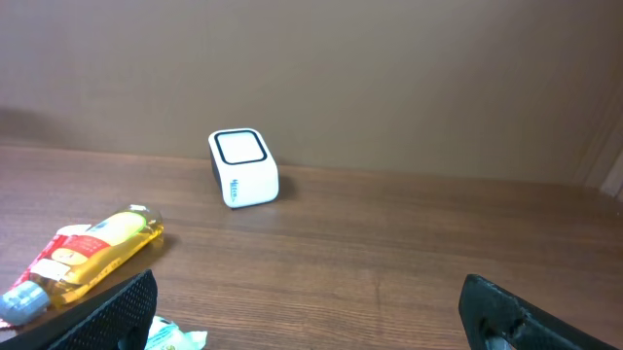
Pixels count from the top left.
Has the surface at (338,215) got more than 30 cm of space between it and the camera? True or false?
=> true
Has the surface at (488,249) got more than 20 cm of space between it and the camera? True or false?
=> true
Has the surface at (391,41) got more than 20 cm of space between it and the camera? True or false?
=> true
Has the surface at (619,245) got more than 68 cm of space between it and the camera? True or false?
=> false
